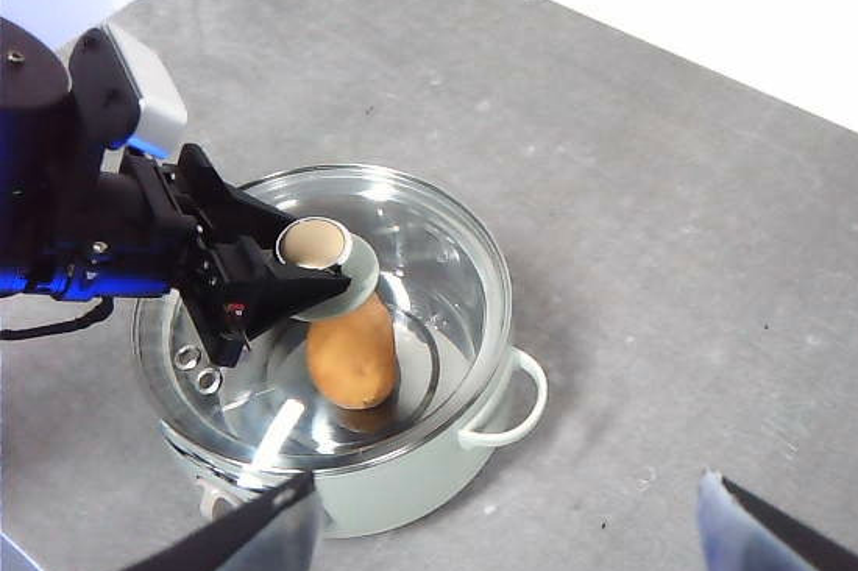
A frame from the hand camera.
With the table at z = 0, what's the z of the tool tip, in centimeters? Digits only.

39

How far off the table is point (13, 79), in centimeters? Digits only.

33

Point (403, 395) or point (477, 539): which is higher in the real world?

point (403, 395)

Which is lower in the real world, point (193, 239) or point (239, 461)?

point (239, 461)

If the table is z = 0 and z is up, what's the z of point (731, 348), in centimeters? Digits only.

0

